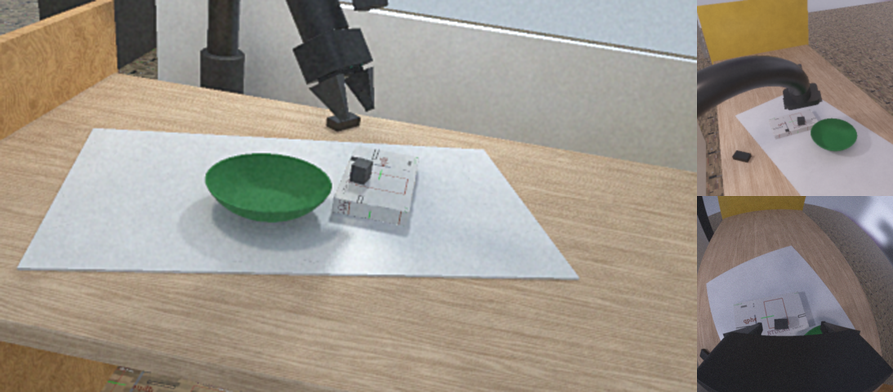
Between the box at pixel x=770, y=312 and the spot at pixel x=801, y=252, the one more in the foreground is the box at pixel x=770, y=312.
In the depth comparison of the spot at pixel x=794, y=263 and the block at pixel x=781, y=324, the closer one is the block at pixel x=781, y=324.
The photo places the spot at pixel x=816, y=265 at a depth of 331 mm.
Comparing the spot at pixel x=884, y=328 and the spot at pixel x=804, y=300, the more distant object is the spot at pixel x=884, y=328.
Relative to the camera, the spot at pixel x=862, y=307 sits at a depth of 297 mm.
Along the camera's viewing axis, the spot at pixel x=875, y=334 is 263 mm out.
